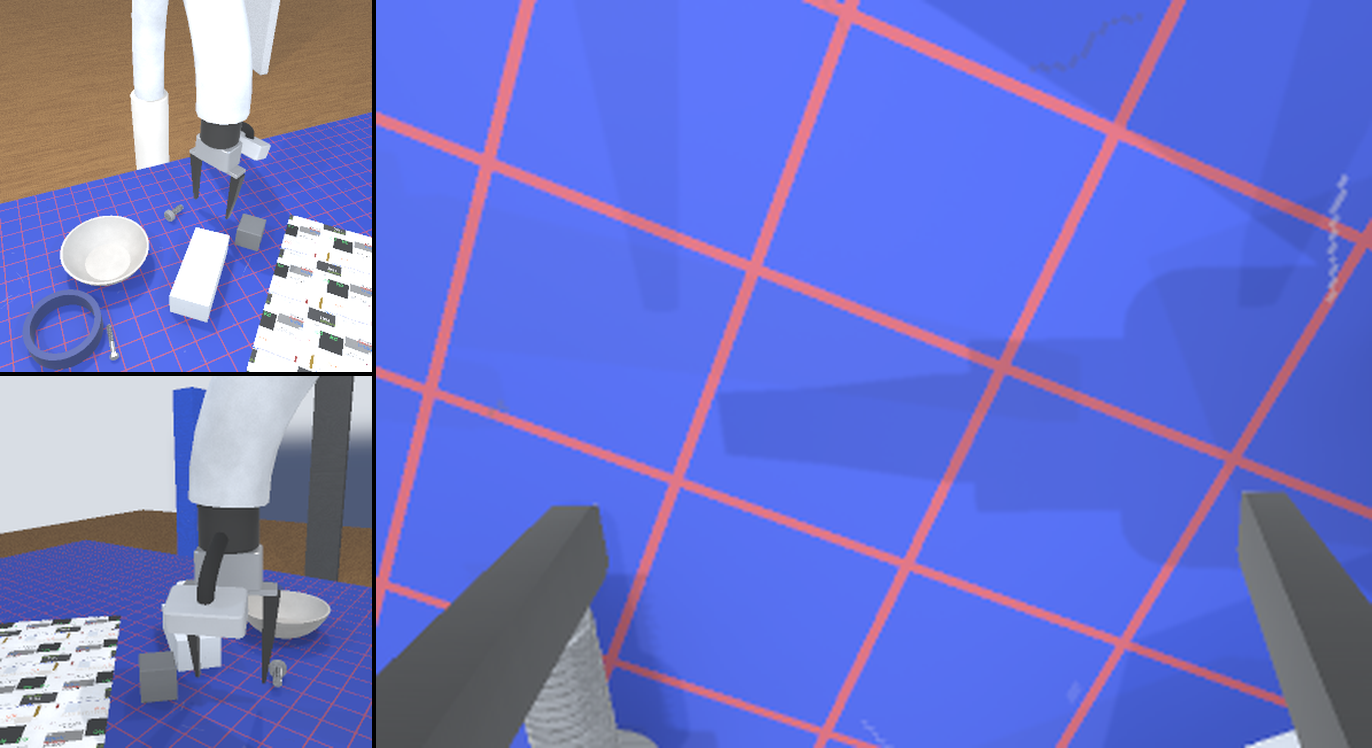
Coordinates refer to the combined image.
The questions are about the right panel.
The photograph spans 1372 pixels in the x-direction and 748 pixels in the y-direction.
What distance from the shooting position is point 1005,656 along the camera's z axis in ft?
0.45

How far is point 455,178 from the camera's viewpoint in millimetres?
116

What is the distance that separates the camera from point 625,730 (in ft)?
0.49

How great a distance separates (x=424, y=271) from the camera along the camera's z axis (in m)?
0.12

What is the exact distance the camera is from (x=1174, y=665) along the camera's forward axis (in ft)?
0.44

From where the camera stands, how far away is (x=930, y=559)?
13.1 cm

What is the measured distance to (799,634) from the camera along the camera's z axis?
13.8 cm
